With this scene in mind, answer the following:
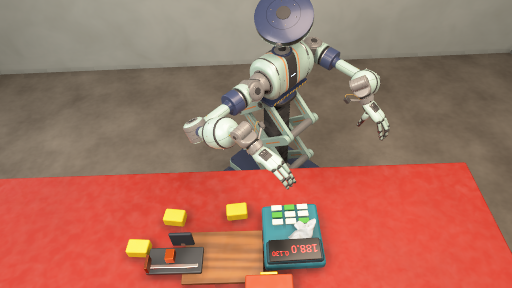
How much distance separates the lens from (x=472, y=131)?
2.911m

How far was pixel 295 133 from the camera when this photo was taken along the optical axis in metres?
1.969

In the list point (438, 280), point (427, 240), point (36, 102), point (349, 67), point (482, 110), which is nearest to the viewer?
point (438, 280)

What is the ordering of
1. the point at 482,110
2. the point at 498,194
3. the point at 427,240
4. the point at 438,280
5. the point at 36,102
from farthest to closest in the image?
the point at 36,102, the point at 482,110, the point at 498,194, the point at 427,240, the point at 438,280

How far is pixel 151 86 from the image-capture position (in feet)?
11.405

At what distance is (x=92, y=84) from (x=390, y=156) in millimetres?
2780

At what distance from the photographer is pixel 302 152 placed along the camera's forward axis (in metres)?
2.287

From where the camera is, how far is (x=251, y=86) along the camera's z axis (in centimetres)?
166.5

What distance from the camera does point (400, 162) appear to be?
8.970ft

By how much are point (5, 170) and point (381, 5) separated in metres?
3.373

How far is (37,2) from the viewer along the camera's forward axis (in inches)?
124.44

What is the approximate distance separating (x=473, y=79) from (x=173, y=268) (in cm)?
316.9

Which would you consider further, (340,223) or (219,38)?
(219,38)

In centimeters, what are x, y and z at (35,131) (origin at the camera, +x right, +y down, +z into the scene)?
(-187.9, -10.6, 313.3)

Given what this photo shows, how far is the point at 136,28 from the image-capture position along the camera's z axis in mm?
3353

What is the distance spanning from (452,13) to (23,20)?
12.556 ft

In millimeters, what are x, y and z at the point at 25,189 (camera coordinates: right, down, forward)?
(-1113, 220, 1776)

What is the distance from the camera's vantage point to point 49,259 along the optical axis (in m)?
1.525

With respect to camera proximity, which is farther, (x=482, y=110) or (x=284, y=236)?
(x=482, y=110)

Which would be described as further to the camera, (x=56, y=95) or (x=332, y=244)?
(x=56, y=95)

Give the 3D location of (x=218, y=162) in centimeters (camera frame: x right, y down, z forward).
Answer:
(-28.7, 14.1, 281.2)

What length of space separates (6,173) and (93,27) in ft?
4.766

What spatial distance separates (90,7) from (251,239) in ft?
8.882
